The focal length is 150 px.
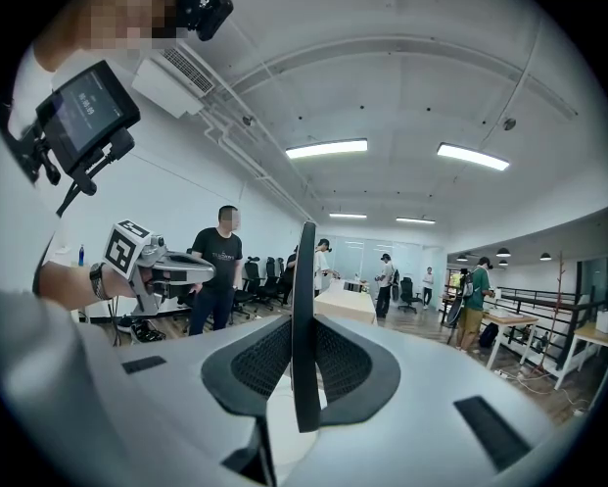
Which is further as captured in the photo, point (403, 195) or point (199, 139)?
point (403, 195)

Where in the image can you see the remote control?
(303, 269)

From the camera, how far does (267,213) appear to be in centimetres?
393.6

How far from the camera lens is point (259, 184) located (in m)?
3.537

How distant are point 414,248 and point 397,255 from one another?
0.709m

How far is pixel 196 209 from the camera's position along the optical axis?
2.168m

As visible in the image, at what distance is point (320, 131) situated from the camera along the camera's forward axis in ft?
8.197

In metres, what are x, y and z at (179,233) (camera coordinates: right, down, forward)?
(-1.968, -0.160, 1.944)

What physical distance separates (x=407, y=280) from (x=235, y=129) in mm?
6525

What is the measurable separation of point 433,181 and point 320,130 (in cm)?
320.2

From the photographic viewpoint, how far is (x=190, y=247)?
2126 mm

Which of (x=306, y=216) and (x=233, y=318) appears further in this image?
(x=306, y=216)

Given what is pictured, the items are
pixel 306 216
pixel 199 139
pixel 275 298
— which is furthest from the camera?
pixel 306 216

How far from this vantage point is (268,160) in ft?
11.297

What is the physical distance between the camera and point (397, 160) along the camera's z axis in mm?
2776

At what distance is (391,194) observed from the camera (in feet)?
14.222

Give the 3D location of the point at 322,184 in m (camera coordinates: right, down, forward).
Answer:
(0.607, -1.921, 4.646)

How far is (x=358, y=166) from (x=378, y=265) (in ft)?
11.842
